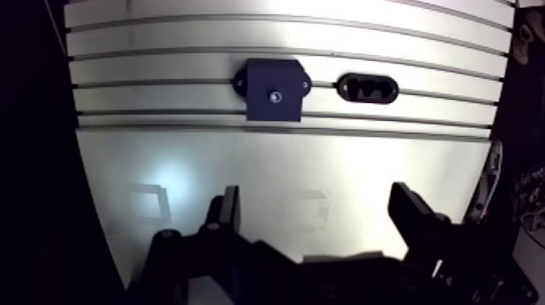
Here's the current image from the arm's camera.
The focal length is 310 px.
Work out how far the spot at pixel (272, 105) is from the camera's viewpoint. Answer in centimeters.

Approximately 41.2cm

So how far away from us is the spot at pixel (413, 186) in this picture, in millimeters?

Approximately 543mm

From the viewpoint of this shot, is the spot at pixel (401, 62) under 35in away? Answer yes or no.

Yes

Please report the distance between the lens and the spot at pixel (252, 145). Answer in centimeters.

Approximately 50.4cm

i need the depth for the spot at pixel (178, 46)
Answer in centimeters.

Approximately 43.6cm

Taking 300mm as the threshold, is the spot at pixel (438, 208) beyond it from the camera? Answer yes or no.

Yes

